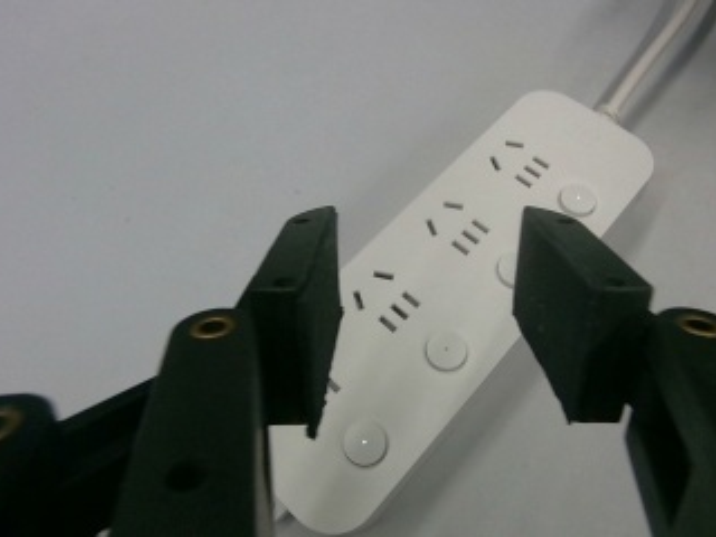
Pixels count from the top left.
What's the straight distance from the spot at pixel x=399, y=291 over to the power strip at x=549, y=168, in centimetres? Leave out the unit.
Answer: 8.5
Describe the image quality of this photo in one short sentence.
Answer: The photo is slightly soft and grainy, with muted, even lighting.
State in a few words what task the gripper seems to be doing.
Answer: Reaching for a power strip
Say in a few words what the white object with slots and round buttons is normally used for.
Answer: Plugging in several electrical devices
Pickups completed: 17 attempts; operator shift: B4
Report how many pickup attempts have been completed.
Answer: 17 pickup attempts have been completed.
